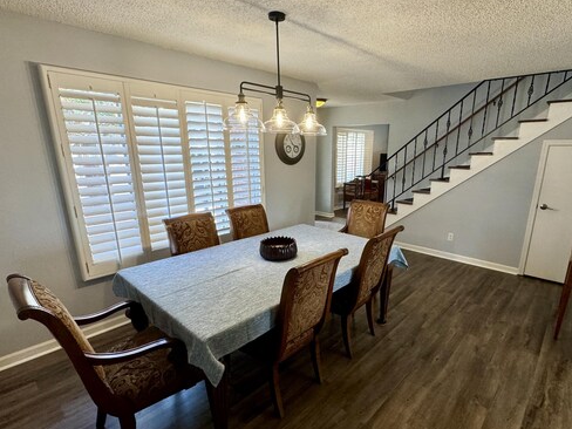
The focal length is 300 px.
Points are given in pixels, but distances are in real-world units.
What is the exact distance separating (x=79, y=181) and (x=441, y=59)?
11.2ft

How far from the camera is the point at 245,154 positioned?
3.61 m

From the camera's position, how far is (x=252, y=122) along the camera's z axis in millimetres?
2259

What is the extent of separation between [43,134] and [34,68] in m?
0.44

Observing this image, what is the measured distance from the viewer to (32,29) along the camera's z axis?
236 centimetres

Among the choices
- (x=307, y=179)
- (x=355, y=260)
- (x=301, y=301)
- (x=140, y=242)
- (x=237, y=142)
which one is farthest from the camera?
(x=307, y=179)

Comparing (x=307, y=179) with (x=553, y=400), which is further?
(x=307, y=179)

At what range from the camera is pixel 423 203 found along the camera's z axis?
4.55m

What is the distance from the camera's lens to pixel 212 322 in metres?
1.55

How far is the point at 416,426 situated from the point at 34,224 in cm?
301

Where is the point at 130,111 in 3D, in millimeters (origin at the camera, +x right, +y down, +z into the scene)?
(-1277, -851, 2747)

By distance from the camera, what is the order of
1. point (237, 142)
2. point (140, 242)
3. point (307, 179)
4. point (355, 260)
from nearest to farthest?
point (355, 260) → point (140, 242) → point (237, 142) → point (307, 179)

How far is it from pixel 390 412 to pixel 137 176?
272 cm

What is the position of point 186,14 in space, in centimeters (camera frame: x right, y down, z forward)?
(-65, -134, 220)

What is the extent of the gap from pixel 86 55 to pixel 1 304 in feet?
6.41

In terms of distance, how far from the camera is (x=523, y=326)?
2549 mm

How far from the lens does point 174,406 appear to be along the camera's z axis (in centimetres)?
197

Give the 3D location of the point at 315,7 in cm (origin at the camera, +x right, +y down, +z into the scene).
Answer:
(21, -130, 196)

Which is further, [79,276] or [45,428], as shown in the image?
[79,276]

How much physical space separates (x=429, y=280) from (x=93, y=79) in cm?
394

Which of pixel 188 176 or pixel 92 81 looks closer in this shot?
pixel 92 81

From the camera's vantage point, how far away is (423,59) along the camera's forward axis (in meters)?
2.92

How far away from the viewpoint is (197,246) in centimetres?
291
